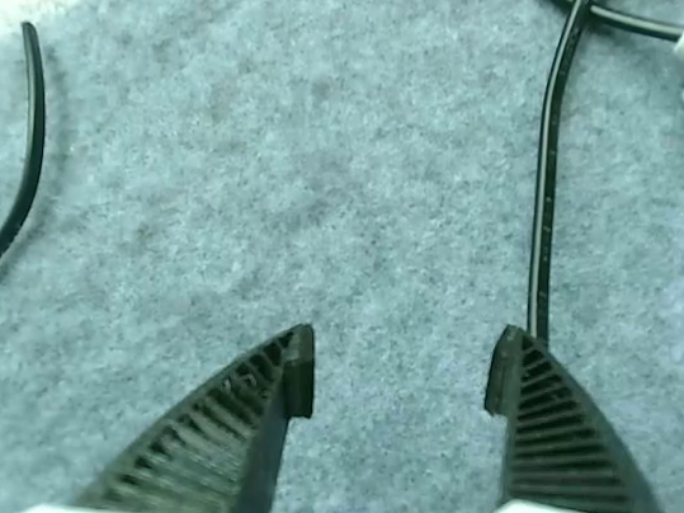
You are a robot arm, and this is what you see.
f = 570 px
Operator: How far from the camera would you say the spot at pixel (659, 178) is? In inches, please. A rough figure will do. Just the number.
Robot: 6
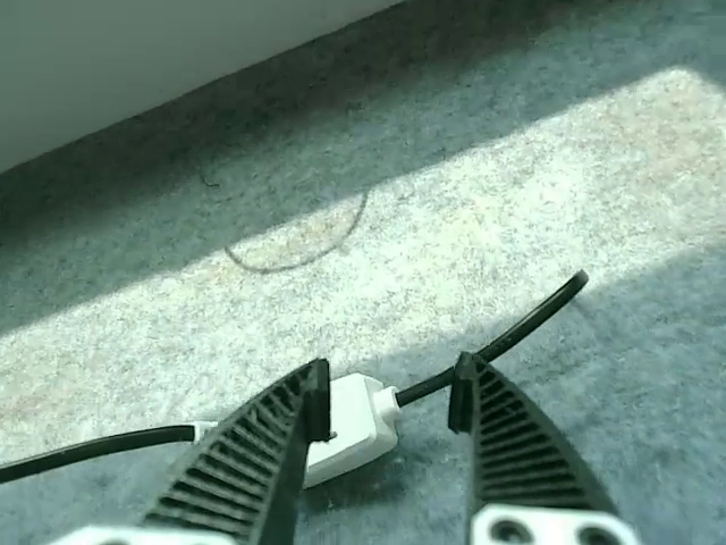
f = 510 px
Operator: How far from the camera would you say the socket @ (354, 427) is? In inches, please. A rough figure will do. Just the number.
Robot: 7
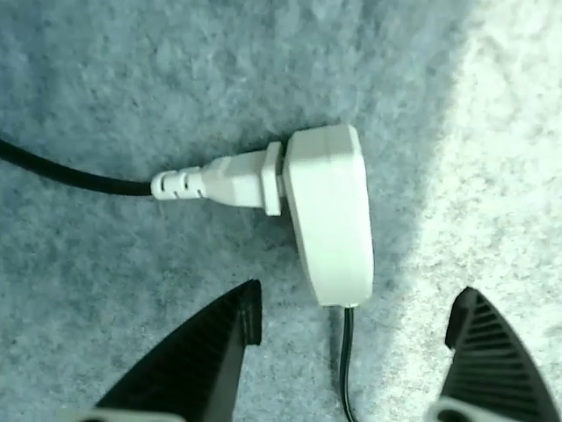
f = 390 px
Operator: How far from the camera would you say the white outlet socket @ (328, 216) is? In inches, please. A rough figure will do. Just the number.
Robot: 4
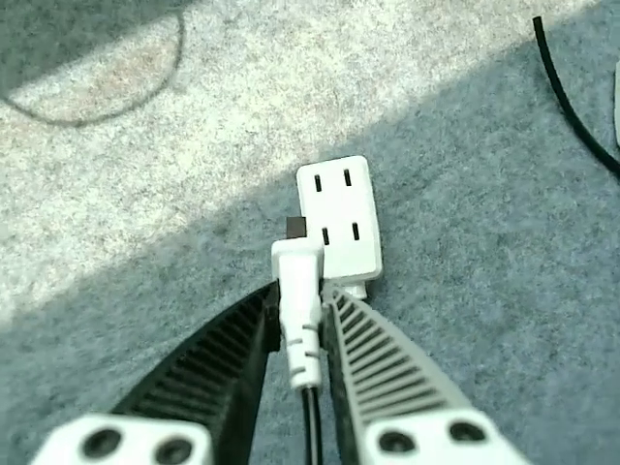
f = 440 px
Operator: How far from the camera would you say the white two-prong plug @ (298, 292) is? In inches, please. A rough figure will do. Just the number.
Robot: 5
